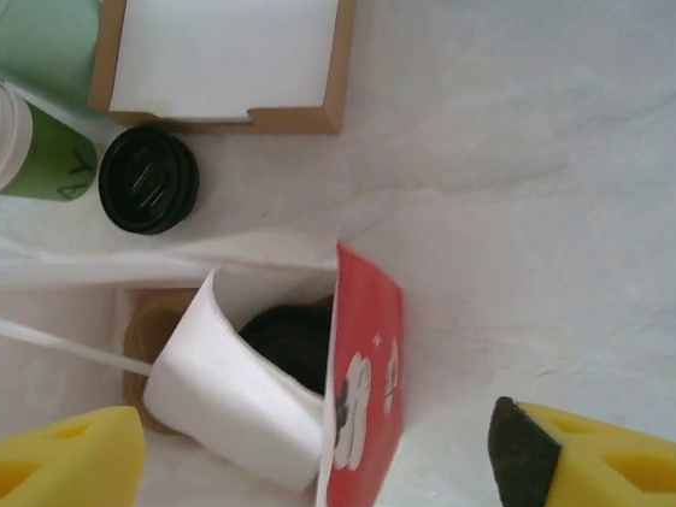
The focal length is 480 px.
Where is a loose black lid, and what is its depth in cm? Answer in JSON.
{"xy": [148, 180], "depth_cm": 41.0}
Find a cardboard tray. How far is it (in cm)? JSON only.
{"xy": [227, 40], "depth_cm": 37.3}
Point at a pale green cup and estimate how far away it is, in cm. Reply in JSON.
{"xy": [28, 15], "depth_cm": 33.9}
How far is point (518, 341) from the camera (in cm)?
33.6
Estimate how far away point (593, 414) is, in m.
0.318
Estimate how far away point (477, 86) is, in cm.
36.2
